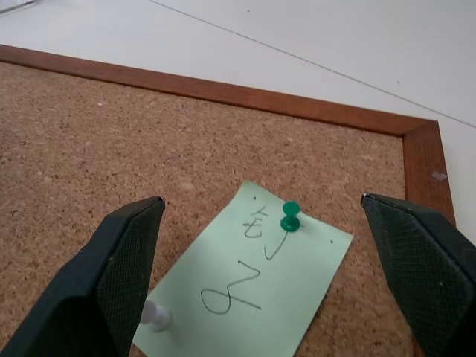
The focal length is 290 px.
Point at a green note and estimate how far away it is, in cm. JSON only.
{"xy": [253, 291], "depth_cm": 10.3}
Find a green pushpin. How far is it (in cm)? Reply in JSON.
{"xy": [290, 217], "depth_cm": 12.0}
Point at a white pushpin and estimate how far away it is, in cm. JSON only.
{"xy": [153, 317], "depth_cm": 9.3}
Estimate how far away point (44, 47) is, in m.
0.254
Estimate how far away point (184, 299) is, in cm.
10.2
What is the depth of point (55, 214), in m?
0.125
